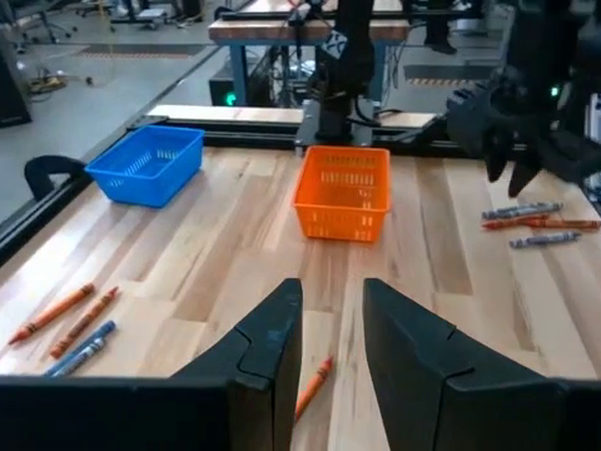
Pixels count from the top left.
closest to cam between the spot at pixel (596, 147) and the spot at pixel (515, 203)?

The spot at pixel (596, 147) is closer to the camera.

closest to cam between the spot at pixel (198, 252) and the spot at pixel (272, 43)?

The spot at pixel (198, 252) is closer to the camera.

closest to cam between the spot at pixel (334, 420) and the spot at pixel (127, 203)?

The spot at pixel (334, 420) is closer to the camera.

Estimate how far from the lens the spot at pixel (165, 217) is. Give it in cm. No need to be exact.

Roughly 55 cm.

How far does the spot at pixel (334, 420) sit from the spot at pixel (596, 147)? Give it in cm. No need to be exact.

That's roughly 34 cm.

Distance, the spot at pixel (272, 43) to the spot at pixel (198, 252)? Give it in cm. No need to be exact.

Best guess: 132 cm.

